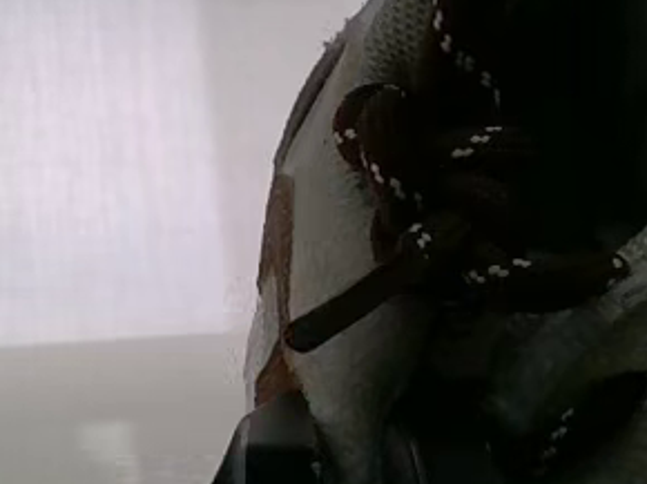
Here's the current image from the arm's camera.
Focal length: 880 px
<question>Looking at this photo, what's the depth of the spot at pixel (478, 331) (inches)? Return JSON.</question>
<answer>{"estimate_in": 3.3}</answer>
<question>Report the depth value at the spot at pixel (485, 302). Answer in inches. Return JSON.</question>
<answer>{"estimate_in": 3.1}</answer>
<question>ok so the spot at pixel (117, 92) and the spot at pixel (335, 242), which one is further away from the camera in this shot
Return JSON.</question>
<answer>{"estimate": "spot at pixel (117, 92)"}</answer>
<question>Report the point-to-point distance between the spot at pixel (117, 92) and the spot at pixel (478, 331). Answer in inches. Return JSON.</question>
<answer>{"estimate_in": 28.0}</answer>
<question>From where this photo was taken, how far away is the spot at pixel (362, 273) (inches)? Return JSON.</question>
<answer>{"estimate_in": 3.2}</answer>
<question>Has the spot at pixel (25, 270) got more than 10 inches of space between it and the camera? Return JSON.</question>
<answer>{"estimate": true}</answer>
<question>Depth estimate for the spot at pixel (146, 119), please. Answer in inches. Return JSON.</question>
<answer>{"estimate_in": 29.6}</answer>
<question>Give an estimate of the distance between the spot at pixel (362, 273) and the spot at pixel (25, 270). Answer in inches. Return JSON.</question>
<answer>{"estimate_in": 25.7}</answer>
